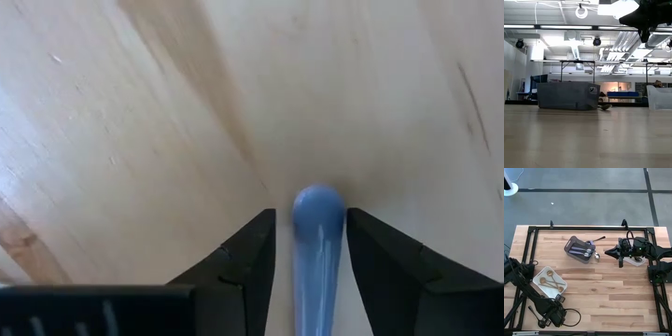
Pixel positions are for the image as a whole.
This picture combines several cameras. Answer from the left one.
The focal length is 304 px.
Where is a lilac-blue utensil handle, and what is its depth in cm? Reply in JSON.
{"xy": [318, 244], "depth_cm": 11.3}
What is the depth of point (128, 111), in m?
0.104
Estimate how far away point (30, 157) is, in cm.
10.9
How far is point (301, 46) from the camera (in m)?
0.098
